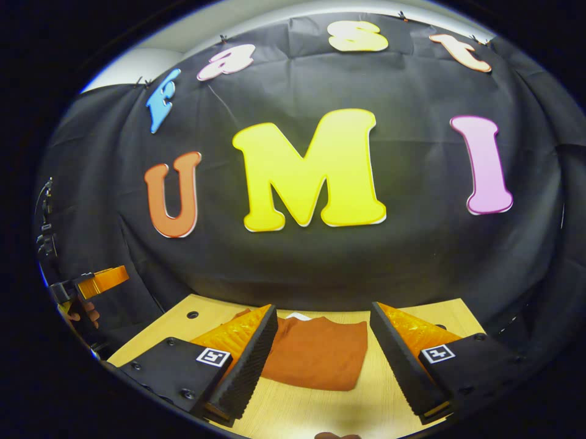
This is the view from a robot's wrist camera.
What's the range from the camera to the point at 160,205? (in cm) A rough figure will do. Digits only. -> 60
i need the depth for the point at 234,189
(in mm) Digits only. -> 519
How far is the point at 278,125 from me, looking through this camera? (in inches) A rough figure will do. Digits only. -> 18
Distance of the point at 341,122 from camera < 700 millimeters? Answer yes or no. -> yes
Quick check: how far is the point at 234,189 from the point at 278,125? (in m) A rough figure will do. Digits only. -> 0.23
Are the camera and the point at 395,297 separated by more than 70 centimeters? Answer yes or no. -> no
